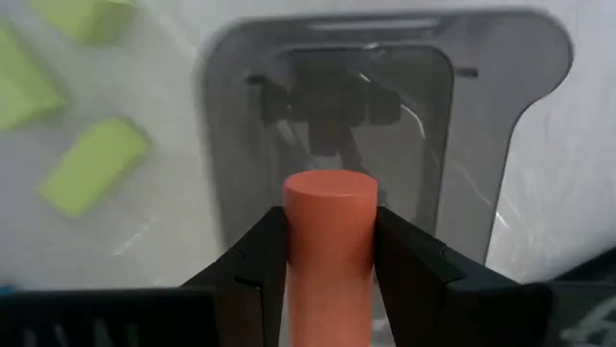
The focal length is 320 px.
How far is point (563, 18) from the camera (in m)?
0.177
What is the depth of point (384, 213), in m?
0.100
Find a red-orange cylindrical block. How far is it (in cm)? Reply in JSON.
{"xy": [330, 196], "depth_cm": 8.8}
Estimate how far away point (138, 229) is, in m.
0.236
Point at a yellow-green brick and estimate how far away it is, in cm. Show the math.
Location: (110, 147)
Endpoints: (52, 204), (131, 125)
Span in the image = sqrt((131 - 52)^2 + (204 - 125)^2) = 112 px
True span: about 6.9 cm
Distance from the camera = focal length * true span / span in the image = 320 * 6.9 / 112 = 19.7 cm
